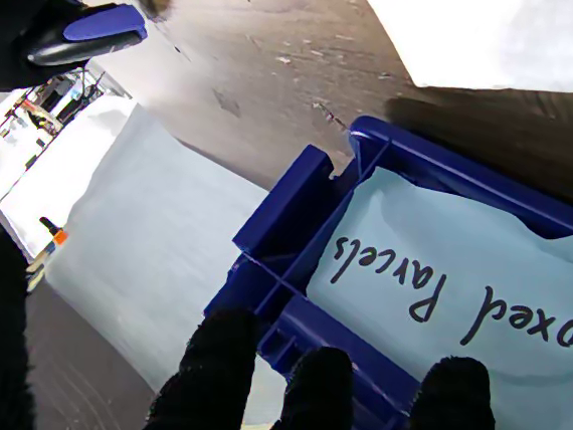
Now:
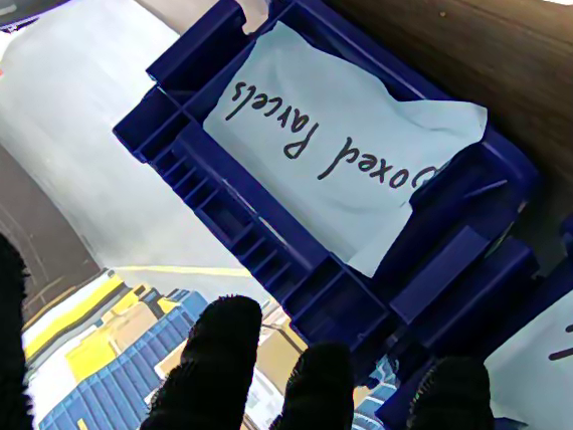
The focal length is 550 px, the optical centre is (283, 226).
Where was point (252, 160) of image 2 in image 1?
[372, 328]
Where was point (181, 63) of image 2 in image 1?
[270, 226]
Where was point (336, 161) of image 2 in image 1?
[479, 319]
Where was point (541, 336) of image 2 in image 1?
out of view
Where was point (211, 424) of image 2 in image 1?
on the gripper
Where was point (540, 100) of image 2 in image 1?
out of view
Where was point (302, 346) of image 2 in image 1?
out of view
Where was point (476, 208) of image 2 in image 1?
out of view
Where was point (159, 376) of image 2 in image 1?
out of view
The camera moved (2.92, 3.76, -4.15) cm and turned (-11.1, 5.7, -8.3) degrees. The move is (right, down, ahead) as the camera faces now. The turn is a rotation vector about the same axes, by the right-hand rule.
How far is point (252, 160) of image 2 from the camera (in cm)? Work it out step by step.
Match in image 1: (372, 328)
Lens distortion: small
With the camera's turn undone = (372, 328) rotated by (11.1, -5.7, 8.3) degrees = (308, 228)
Parallax in y = 228 - 160 = 68 px
Pixels from centre = 228 - 226 = 2 px
Depth = (focal length * move down - pixels from centre * move ahead) / parallax = (550 * 3.76 - 2 * (-4.15)) / 68 = (2068 - (-8.3)) / 68 = 2076.3 / 68 = 30.5 cm
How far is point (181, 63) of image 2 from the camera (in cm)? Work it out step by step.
Match in image 1: (270, 226)
Lens distortion: small
With the camera's turn undone = (270, 226) rotated by (11.1, -5.7, 8.3) degrees = (222, 112)
Parallax in y = 112 - 63 = 49 px
Pixels from centre = 112 - 226 = -114 px
Depth = (focal length * move down - pixels from centre * move ahead) / parallax = (550 * 3.76 - (-114) * (-4.15)) / 49 = (2068 - 473.1) / 49 = 1594.9 / 49 = 32.5 cm
